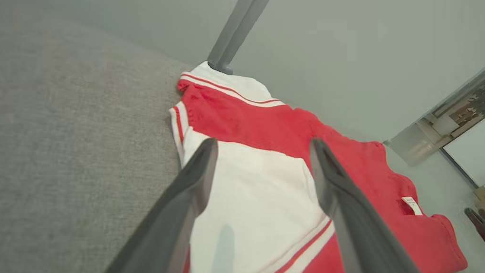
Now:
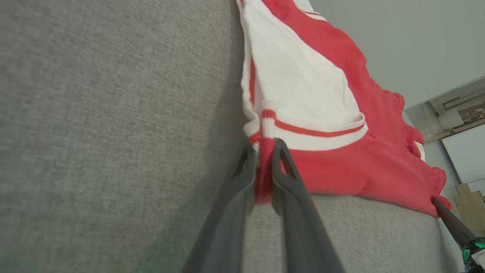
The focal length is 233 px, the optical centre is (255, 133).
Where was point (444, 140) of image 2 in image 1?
[446, 147]
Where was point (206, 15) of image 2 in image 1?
[145, 180]
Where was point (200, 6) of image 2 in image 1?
[137, 173]
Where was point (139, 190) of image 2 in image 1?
out of view
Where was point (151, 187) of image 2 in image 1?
out of view
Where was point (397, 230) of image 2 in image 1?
out of view
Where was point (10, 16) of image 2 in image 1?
out of view
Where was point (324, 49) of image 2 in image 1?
[281, 145]
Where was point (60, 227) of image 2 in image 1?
out of view
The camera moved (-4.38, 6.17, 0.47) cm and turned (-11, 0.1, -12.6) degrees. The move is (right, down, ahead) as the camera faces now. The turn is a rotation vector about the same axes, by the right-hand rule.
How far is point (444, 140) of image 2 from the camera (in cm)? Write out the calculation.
In image 1: (446, 147)
Lens distortion: small
Corrected for the turn = (446, 147) rotated by (11, -0.1, 12.6) degrees = (441, 144)
Parallax in y = 144 - 140 = 4 px, too small to triangulate
Depth by eye ≈ 323.1 cm
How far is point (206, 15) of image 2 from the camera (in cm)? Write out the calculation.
In image 1: (145, 180)
Lens distortion: small
Corrected for the turn = (145, 180) rotated by (11, -0.1, 12.6) degrees = (143, 110)
Parallax in y = 110 - 15 = 95 px
Pixels from centre = 110 - 133 = -23 px
Depth = (focal length × move down - pixels from centre × move ahead) / parallax = (233 × 6.17 - (-23) × 0.47) / 95 = (1437.61 - (-10.81)) / 95 = 1448.42 / 95 = 15.2 cm
